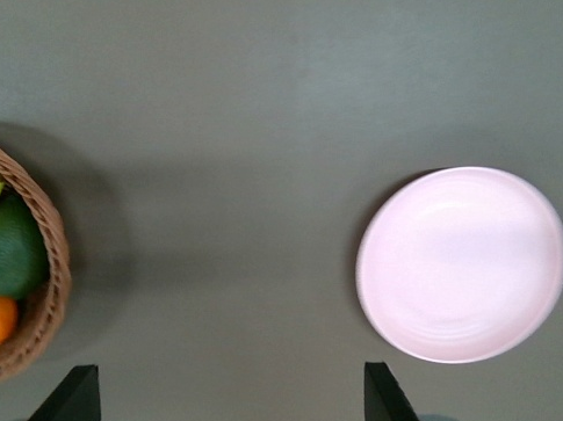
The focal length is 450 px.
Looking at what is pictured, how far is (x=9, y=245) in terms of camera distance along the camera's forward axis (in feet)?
1.18

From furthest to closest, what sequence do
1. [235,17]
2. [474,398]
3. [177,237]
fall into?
1. [474,398]
2. [177,237]
3. [235,17]

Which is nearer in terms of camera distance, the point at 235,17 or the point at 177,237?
the point at 235,17

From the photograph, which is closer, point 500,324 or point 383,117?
point 383,117

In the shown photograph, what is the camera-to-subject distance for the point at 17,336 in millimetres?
406

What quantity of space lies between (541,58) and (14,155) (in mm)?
505

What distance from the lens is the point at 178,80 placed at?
1.354 ft

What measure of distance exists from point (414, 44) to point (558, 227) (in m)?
0.22

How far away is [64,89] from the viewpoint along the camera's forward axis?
409 mm

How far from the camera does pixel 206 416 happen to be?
0.48m

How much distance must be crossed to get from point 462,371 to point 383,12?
37.1 cm

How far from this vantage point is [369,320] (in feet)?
1.46

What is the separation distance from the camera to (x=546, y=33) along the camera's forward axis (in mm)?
419

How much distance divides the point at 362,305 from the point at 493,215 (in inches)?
6.08

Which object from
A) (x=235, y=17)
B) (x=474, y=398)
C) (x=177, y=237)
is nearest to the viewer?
(x=235, y=17)

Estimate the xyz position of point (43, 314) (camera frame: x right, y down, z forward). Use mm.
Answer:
(-208, 91, 382)

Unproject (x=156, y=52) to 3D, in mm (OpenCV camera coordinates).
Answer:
(-116, -146, 407)

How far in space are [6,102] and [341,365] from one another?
422 millimetres

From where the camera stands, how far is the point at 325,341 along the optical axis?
0.47m

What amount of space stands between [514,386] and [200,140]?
0.42m

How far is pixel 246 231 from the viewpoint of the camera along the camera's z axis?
443 mm

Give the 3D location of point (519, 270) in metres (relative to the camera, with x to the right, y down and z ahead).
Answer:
(0.236, 0.060, 0.454)

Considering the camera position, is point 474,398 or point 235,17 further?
point 474,398
